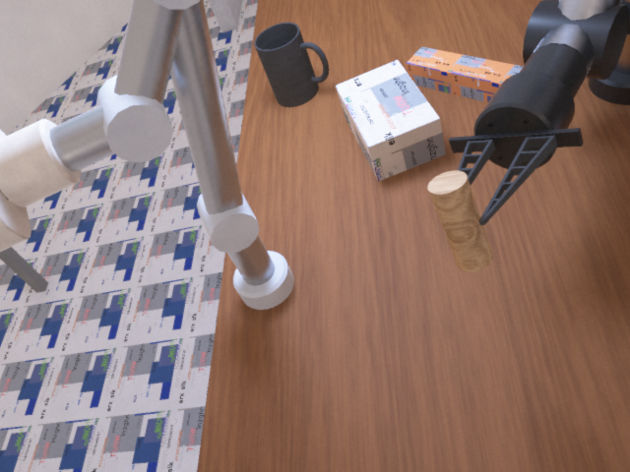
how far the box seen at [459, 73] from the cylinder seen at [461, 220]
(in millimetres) 456 millimetres
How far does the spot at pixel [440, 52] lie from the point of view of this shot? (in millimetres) 931 millimetres
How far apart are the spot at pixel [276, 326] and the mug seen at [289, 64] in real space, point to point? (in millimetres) 448 millimetres
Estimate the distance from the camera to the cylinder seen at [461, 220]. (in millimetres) 500 millimetres
